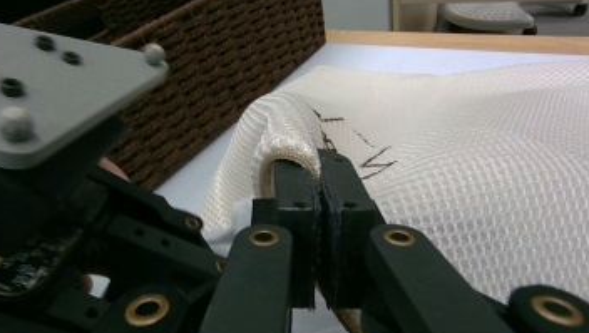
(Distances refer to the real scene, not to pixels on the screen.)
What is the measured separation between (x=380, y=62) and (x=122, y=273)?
14.38 inches

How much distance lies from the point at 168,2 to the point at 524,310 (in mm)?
597

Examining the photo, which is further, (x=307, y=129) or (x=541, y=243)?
(x=541, y=243)

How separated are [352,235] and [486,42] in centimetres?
41.1

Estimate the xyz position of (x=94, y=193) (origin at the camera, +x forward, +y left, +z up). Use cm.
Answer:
(11.2, 6.3, -0.8)

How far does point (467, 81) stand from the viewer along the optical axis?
0.325 meters

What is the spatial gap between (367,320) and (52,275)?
0.077m

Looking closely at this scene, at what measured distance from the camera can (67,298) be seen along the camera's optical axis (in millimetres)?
84

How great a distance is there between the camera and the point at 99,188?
117mm

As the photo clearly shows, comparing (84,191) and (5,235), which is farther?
(84,191)

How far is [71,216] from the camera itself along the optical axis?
9.4cm

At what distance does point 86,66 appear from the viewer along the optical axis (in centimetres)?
7.7

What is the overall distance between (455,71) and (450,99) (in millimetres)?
77

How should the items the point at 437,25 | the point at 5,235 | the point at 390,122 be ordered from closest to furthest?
the point at 5,235
the point at 390,122
the point at 437,25

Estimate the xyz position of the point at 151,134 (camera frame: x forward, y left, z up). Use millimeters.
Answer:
(289, 117, 26)

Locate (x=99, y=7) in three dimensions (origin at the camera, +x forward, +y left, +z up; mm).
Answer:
(461, 258, 211)

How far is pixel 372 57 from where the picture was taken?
427 millimetres

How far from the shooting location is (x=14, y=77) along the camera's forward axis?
65 mm

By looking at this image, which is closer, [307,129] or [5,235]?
[5,235]

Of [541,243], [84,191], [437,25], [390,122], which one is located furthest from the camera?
[437,25]

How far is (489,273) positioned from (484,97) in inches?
7.53

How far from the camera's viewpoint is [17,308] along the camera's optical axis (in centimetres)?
7.7

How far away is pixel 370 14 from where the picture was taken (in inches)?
55.47
